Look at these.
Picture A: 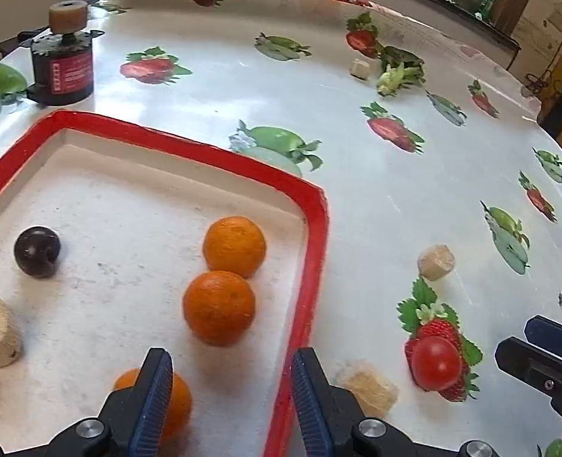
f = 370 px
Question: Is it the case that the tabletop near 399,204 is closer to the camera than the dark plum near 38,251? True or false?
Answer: False

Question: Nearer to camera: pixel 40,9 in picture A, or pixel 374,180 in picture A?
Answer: pixel 374,180 in picture A

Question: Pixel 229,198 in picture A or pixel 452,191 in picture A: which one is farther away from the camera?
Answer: pixel 452,191 in picture A

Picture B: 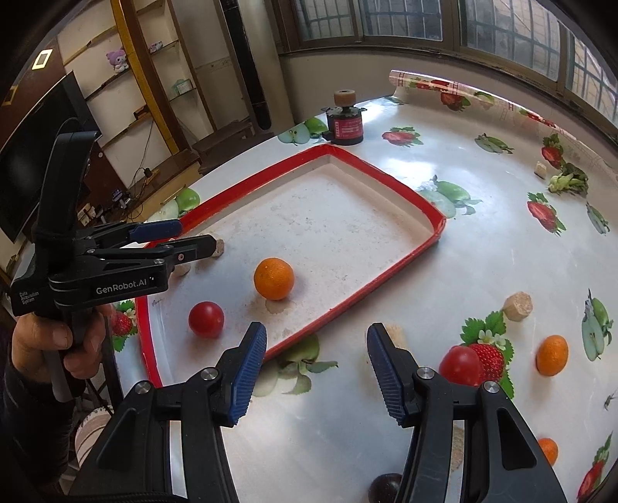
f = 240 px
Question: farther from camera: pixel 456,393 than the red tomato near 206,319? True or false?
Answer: False

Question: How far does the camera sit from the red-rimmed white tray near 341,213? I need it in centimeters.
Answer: 25.5

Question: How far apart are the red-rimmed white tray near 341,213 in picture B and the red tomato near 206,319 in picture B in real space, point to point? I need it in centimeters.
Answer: 17.4

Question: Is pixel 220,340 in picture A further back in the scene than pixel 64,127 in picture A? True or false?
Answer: False

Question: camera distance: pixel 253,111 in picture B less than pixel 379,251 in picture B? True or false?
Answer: False

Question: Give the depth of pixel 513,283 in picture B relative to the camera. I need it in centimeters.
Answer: 17.2

